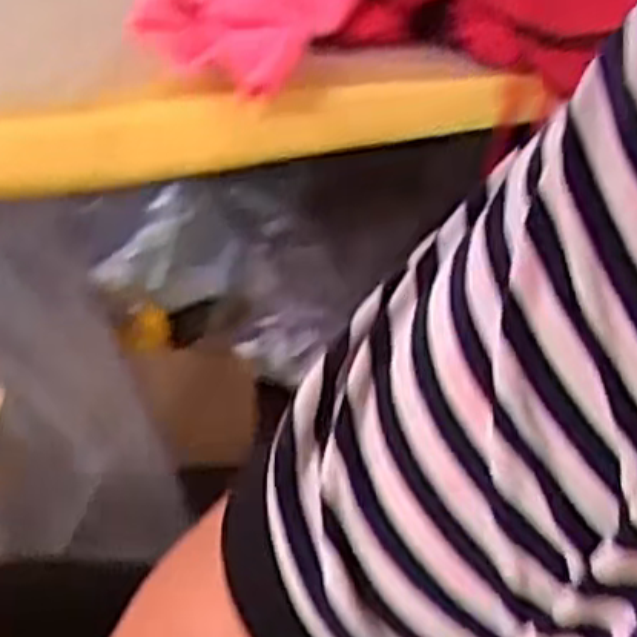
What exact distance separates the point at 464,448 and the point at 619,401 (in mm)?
40

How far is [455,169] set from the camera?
1146mm

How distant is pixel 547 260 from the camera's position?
0.25 meters

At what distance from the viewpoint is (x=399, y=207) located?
3.873 ft

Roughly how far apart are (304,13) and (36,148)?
246 millimetres

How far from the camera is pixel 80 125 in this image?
2.515ft

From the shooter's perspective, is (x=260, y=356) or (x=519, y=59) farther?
(x=260, y=356)

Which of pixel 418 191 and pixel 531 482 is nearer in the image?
pixel 531 482

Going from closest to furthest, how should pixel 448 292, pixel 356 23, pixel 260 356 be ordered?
pixel 448 292 → pixel 356 23 → pixel 260 356

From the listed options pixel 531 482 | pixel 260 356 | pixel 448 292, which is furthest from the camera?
pixel 260 356

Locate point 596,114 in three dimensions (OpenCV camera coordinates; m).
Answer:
(0.063, -0.047, 0.253)

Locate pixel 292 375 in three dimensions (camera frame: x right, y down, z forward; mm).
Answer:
(-27, 59, 1083)

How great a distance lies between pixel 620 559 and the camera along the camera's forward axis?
22.8 centimetres

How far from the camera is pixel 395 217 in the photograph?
1.18m

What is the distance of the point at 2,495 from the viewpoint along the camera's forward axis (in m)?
0.88

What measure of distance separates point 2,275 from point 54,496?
9.13 inches

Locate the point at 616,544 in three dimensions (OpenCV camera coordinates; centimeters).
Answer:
(6.3, 4.8, 22.8)

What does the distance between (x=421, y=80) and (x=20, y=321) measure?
1.214 ft

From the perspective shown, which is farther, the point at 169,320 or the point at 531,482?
the point at 169,320

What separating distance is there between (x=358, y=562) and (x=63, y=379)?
0.65m

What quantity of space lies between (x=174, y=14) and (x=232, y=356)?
0.34m

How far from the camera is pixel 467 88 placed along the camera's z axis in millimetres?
868

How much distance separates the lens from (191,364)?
1.03m
